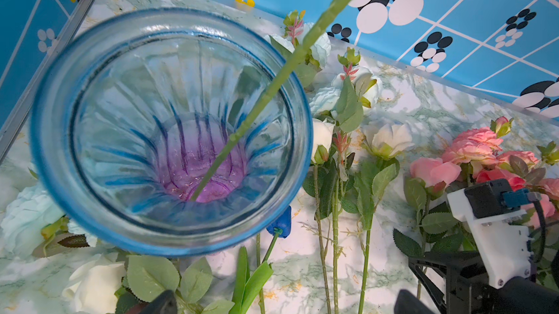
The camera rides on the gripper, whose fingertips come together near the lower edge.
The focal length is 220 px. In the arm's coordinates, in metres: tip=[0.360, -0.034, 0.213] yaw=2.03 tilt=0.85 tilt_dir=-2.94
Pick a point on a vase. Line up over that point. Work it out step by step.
Vase: pixel (147, 92)
Going straight down, the gripper lands at: (238, 275)
Offset right in the image ≈ -0.067 m
Offset up in the image ≈ 0.089 m
Image right, in the arm's axes = (cos(yaw), sin(yaw)) = (cos(2.03), sin(2.03)) = (-0.443, 0.896)
Image up, in the arm's axes = (-sin(yaw), cos(yaw)) = (-0.896, -0.443)
Move = offset right × image right + offset up × image up = -0.067 × (-0.443, 0.896) + 0.089 × (-0.896, -0.443) = (-0.050, -0.099) m
New position = tip + move = (0.360, -0.034) + (-0.050, -0.099) = (0.310, -0.133) m
Length of the move = √((-0.050)² + (-0.099)²) = 0.111 m
Lined up before moving (within 0.02 m)? 0.111 ≥ 0.02, so no
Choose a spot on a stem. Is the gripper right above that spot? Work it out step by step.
Stem: pixel (284, 70)
Going straight down, the gripper lands at: (238, 275)
Offset right in the image ≈ -0.005 m (measured parallel to the ground, though from here the point appears right of the landing spot)
Offset up in the image ≈ 0.091 m
Image right, in the arm's axes = (cos(yaw), sin(yaw)) = (cos(2.03), sin(2.03)) = (-0.443, 0.896)
Image up, in the arm's axes = (-sin(yaw), cos(yaw)) = (-0.896, -0.443)
Move = offset right × image right + offset up × image up = -0.005 × (-0.443, 0.896) + 0.091 × (-0.896, -0.443) = (-0.079, -0.045) m
New position = tip + move = (0.360, -0.034) + (-0.079, -0.045) = (0.281, -0.079) m
Length of the move = √((-0.079)² + (-0.045)²) = 0.091 m
Lined up (within 0.02 m)? 0.091 ≥ 0.02, so no
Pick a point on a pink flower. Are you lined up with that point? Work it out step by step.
Pink flower: pixel (435, 171)
Going straight down, the gripper lands at: (238, 275)
Offset right in the image ≈ 0.285 m
Offset up in the image ≈ 0.134 m
Image right, in the arm's axes = (cos(yaw), sin(yaw)) = (cos(2.03), sin(2.03)) = (-0.443, 0.896)
Image up, in the arm's axes = (-sin(yaw), cos(yaw)) = (-0.896, -0.443)
Move = offset right × image right + offset up × image up = 0.285 × (-0.443, 0.896) + 0.134 × (-0.896, -0.443) = (-0.246, 0.196) m
New position = tip + move = (0.360, -0.034) + (-0.246, 0.196) = (0.114, 0.162) m
Length of the move = √((-0.246)² + 0.196²) = 0.315 m
Lined up (within 0.02 m)? 0.315 ≥ 0.02, so no
